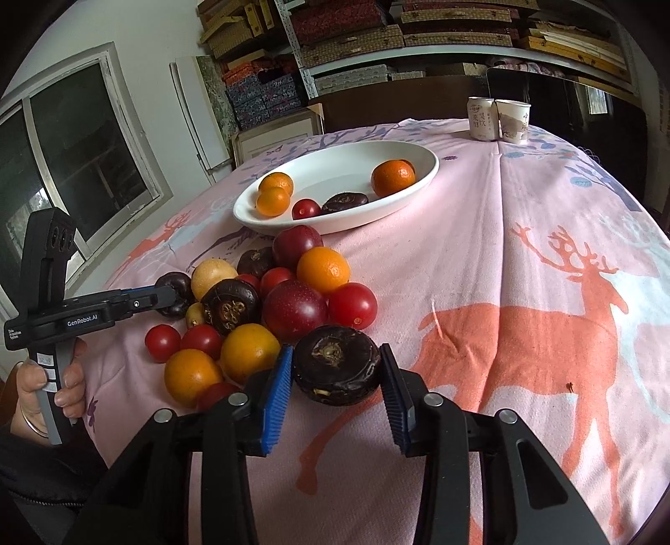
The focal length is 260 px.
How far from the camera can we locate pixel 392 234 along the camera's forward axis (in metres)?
0.22

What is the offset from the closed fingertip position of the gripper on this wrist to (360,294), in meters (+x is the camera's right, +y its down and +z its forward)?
(0.012, -0.031, 0.018)

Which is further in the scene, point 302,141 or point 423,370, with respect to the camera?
point 302,141

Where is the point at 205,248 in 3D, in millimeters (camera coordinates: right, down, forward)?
(-180, -52, 318)

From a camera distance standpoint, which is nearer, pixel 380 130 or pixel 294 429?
pixel 294 429

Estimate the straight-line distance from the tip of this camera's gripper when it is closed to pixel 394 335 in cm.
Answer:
3.6

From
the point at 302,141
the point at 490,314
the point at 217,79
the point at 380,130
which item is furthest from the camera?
the point at 217,79

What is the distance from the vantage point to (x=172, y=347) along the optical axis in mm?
166

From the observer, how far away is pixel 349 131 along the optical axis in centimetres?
62.5

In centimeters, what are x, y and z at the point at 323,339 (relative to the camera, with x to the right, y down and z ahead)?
(-0.7, 2.5, 11.8)

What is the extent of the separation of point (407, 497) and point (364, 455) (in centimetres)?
2.8

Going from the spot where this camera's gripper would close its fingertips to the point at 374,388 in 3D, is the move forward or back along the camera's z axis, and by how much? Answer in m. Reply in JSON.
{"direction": "back", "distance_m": 0.028}

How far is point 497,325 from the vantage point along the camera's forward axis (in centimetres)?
12.6

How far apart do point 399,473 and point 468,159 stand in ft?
1.29

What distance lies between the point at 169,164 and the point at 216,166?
34.8 cm

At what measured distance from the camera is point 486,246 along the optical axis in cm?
17.6

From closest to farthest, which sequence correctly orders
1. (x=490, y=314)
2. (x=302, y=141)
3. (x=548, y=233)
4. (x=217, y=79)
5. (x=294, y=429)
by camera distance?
1. (x=294, y=429)
2. (x=490, y=314)
3. (x=548, y=233)
4. (x=302, y=141)
5. (x=217, y=79)

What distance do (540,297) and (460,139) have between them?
1.379 ft

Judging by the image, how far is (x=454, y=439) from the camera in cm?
5.5

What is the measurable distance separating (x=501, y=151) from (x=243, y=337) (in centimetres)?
45.3

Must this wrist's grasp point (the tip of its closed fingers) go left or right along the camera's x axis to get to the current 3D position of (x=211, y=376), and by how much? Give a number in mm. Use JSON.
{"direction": "left", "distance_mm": 72}

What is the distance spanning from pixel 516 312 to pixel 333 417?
0.12m

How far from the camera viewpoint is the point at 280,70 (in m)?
1.21

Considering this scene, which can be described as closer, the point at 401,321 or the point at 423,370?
the point at 423,370

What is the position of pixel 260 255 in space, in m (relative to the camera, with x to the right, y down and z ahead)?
(-0.068, -0.027, 0.220)

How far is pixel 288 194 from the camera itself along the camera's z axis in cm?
29.2

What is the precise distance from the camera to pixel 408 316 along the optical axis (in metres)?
0.15
